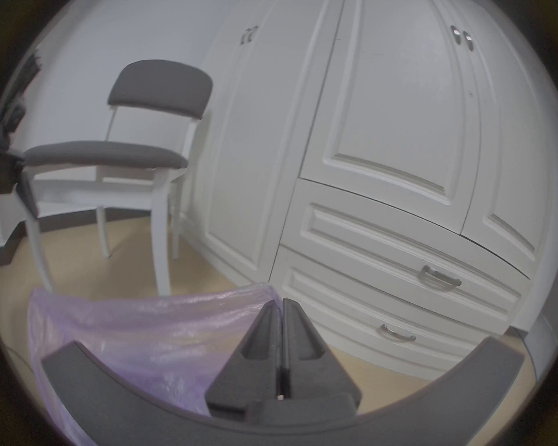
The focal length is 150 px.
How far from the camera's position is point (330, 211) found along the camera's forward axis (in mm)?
334

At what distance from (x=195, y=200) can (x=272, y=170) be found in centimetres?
42.5

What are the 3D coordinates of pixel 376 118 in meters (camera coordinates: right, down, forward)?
(0.214, -0.232, 0.251)

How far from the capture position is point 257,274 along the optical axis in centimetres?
48.1

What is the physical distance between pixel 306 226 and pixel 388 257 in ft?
0.66

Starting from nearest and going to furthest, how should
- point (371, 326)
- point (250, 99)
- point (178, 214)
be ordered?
point (371, 326)
point (250, 99)
point (178, 214)

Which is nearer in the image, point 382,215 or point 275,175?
point 382,215

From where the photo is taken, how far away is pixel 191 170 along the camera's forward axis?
0.62 m

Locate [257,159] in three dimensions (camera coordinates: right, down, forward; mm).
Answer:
(-62, -189, 422)

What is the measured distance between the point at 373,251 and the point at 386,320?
0.20 metres

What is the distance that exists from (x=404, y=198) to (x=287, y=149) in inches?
11.81

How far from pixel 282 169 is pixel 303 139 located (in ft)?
0.31

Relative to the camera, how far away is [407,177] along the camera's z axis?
0.795 ft

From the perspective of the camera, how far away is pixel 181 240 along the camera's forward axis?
74.3 centimetres

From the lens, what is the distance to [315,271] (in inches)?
14.71

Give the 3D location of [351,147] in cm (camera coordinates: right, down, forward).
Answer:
(16.1, -16.8, 29.2)

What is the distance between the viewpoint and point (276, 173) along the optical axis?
39.7 centimetres

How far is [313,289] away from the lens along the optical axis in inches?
15.15

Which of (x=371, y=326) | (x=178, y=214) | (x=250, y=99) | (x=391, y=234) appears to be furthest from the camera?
(x=178, y=214)

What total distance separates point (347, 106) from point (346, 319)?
538mm

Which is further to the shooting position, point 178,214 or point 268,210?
point 178,214

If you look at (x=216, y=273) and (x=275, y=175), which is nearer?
(x=275, y=175)

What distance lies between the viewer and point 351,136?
28.8 centimetres
